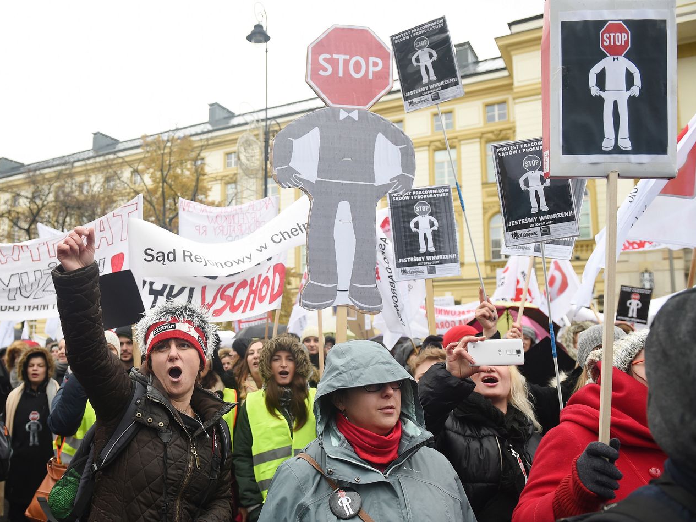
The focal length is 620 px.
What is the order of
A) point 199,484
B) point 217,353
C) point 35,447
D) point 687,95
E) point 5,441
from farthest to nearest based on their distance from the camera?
point 687,95 → point 35,447 → point 217,353 → point 5,441 → point 199,484

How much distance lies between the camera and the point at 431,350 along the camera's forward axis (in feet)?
13.1

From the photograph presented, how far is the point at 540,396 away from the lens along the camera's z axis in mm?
3630

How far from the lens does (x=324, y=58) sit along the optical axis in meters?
4.39

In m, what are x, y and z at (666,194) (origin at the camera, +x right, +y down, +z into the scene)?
(2.40, -0.50, 4.67)

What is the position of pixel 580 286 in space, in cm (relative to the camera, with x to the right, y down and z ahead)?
(272, 30, 724)

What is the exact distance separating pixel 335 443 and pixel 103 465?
3.38ft

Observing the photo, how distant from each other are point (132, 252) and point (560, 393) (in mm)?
3582

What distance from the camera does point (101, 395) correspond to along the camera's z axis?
2626 millimetres

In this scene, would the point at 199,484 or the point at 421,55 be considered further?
the point at 421,55

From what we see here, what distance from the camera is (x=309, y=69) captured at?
4340mm

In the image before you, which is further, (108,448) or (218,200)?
(218,200)

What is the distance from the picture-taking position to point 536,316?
6991 mm

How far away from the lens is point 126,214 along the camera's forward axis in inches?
238

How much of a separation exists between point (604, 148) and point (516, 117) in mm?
27804

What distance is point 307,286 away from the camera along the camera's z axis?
13.1 ft

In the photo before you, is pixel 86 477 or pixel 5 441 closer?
pixel 86 477

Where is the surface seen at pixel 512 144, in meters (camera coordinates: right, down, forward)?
(1.05, -0.74, 3.94)

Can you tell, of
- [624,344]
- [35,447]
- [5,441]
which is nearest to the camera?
[624,344]

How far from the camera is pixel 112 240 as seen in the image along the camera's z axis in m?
5.98

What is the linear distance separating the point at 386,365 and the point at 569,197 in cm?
191

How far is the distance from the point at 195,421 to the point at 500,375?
152 centimetres

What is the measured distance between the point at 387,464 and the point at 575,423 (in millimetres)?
704
